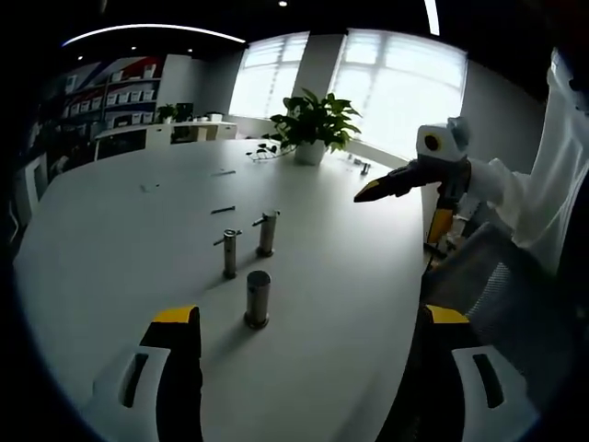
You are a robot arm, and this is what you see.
Operator: Say the depth of the point at (371, 104). Round it.
Robot: 2.1 metres
Operator: Say the depth of the point at (187, 87). Round it.
Robot: 3.5 metres
Operator: Say the depth of the point at (284, 163). Round it.
Robot: 0.8 metres
